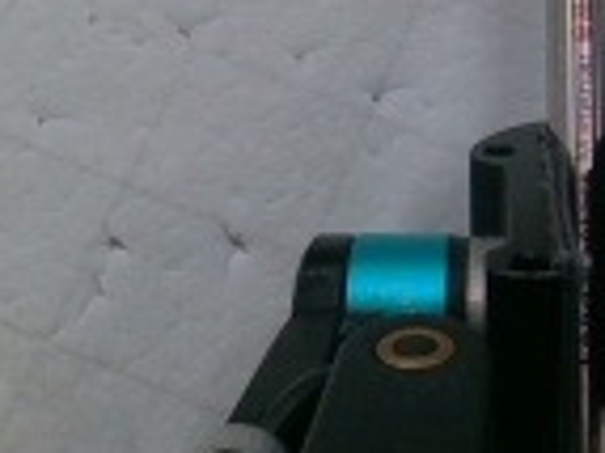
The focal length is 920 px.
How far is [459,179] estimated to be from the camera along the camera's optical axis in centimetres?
11.5

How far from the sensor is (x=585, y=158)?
0.091m

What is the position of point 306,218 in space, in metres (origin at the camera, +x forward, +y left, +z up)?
(0.116, -0.001, 0.001)

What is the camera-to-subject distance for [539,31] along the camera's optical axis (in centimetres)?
11.6

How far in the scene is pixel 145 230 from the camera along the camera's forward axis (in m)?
0.118

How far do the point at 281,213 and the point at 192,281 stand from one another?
0.013 m

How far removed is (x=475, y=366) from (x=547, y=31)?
6.2cm

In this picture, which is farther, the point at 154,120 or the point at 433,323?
the point at 154,120

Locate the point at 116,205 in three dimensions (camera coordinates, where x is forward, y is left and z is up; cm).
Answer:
(11.9, 2.2, 0.3)

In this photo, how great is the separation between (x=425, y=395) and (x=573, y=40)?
2.03 inches

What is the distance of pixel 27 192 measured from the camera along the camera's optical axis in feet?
0.395

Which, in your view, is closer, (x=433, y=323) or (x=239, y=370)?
(x=433, y=323)

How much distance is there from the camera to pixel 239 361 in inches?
4.48

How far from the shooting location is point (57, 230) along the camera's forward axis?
119 millimetres

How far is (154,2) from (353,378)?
7.4cm

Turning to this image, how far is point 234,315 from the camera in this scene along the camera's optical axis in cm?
11.5

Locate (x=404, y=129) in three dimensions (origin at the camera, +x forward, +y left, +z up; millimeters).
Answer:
(117, -13, 12)

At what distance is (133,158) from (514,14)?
52 mm

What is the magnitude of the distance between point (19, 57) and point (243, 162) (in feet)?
0.104

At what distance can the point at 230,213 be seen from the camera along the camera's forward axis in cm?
11.7
